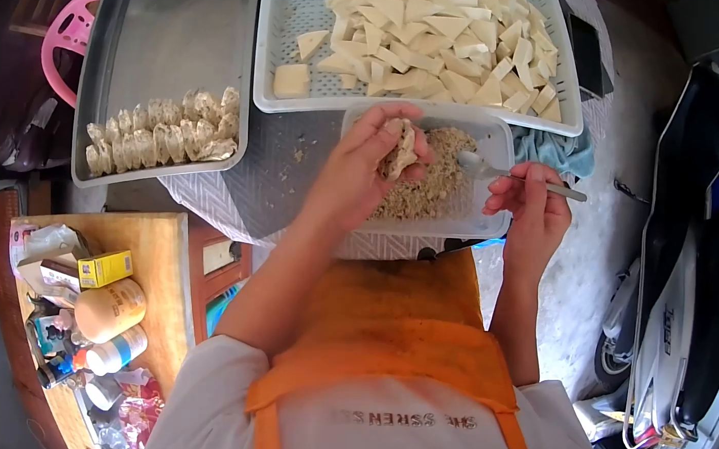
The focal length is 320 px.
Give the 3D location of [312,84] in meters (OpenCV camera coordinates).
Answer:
(-0.061, -0.196, 0.400)

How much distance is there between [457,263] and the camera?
19.38 inches

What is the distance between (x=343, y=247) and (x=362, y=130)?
189mm

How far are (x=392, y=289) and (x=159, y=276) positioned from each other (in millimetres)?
489

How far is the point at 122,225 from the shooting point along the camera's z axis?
1.796 feet

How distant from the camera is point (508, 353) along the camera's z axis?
0.33m

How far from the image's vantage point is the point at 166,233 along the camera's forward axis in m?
0.55

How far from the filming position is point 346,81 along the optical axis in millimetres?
397

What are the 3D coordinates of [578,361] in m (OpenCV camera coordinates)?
(1.077, 0.612, 1.128)

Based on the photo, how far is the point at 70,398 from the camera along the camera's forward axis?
0.57 m

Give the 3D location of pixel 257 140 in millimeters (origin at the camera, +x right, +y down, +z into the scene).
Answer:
(-138, -118, 406)

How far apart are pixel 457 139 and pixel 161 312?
65.3 centimetres

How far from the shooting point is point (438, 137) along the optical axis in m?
0.39

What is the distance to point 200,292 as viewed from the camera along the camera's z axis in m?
0.67

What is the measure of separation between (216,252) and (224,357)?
2.035 feet

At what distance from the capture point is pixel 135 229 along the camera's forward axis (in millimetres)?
549

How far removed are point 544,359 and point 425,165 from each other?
50.33 inches

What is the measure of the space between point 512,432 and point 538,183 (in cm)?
21.7
